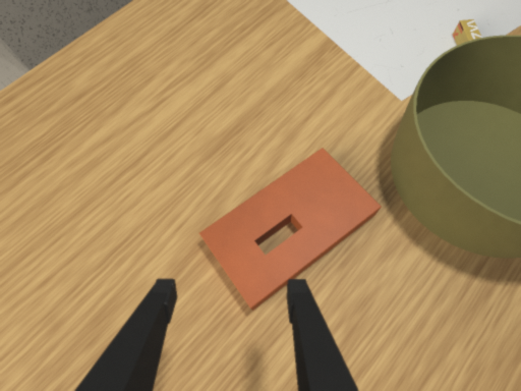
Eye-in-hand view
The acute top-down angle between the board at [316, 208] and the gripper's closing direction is 36 deg.
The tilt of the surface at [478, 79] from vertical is 5 deg.
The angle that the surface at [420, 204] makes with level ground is 85 deg.
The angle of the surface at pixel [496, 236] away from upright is 3 deg.
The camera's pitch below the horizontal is 65 deg.
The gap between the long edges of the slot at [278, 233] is 1.3 cm.
